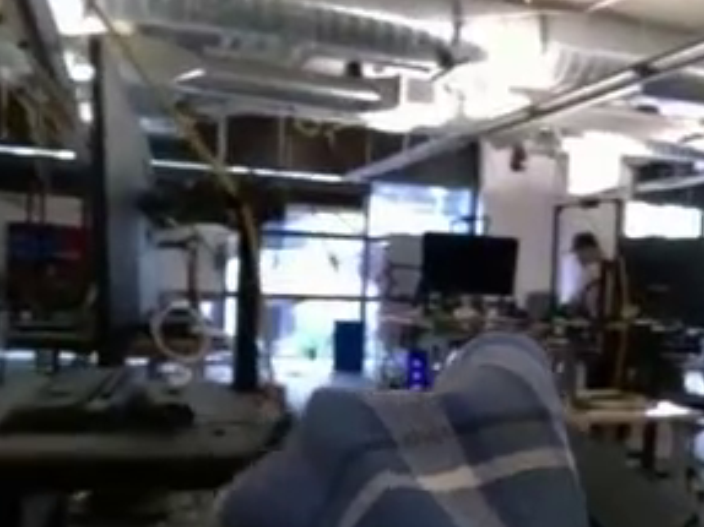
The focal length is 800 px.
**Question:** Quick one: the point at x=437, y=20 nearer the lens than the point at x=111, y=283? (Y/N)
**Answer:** N

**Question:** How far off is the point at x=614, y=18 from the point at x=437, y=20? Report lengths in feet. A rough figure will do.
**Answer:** 3

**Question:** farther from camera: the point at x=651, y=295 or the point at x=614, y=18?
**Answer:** point at x=614, y=18

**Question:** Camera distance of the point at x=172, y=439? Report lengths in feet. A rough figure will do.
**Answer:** 3

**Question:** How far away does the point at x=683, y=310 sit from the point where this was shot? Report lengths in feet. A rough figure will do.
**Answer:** 12

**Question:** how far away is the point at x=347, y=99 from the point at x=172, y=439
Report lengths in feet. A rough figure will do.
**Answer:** 14

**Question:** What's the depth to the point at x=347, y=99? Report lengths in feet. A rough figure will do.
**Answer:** 17

